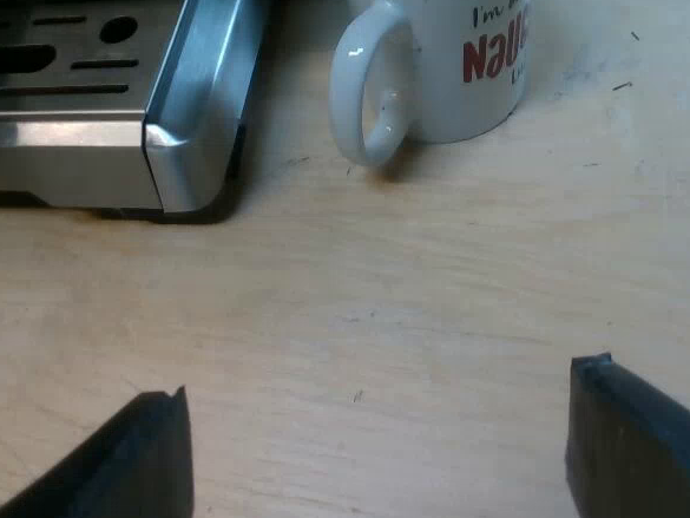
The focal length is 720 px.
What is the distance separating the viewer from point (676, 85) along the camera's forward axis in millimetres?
355

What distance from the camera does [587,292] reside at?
30.2 cm

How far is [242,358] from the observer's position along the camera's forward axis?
310 mm

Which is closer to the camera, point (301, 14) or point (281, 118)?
point (281, 118)

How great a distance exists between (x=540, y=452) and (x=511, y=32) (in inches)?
6.93

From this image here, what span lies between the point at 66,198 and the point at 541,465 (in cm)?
24.2

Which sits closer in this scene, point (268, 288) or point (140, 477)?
point (140, 477)

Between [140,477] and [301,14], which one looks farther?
[301,14]

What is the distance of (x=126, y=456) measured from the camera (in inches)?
3.47

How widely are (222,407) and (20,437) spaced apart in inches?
3.40

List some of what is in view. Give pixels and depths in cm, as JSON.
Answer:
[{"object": "drip tray", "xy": [192, 98], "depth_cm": 32.5}, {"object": "white mug", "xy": [441, 45], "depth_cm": 30.4}, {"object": "wooden table", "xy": [441, 300], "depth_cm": 31.0}]

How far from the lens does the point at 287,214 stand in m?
0.35

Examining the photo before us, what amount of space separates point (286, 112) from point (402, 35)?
0.10 meters

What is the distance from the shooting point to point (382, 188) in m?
0.35

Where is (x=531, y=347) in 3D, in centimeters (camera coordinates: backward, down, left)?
(-29.2, 3.6, -7.6)

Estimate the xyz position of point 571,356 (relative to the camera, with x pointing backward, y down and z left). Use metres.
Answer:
(-0.287, 0.039, -0.090)

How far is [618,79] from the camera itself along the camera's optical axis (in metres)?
0.36

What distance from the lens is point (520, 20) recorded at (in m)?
0.32
